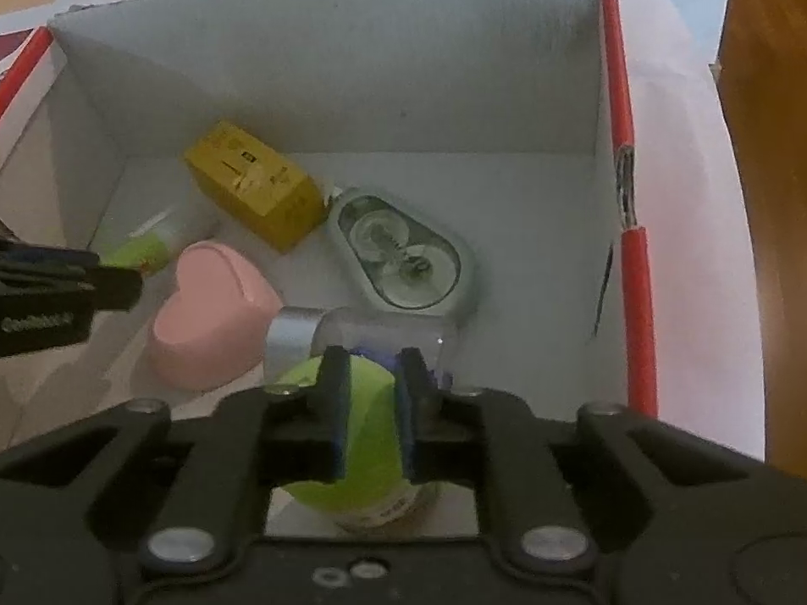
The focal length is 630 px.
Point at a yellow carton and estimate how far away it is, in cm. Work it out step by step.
Position in the image: (258, 185)
Opposite edges: (232, 215), (279, 154)
Span in the image = √((279 − 232)² + (215 − 154)²) = 77 px
Actual span ≈ 3.7 cm
Distance from the camera = focal length × actual span ÷ span in the image = 630 × 3.7 ÷ 77 = 30.3 cm
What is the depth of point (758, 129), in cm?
123.0
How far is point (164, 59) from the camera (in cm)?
30.7
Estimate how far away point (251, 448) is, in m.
0.08
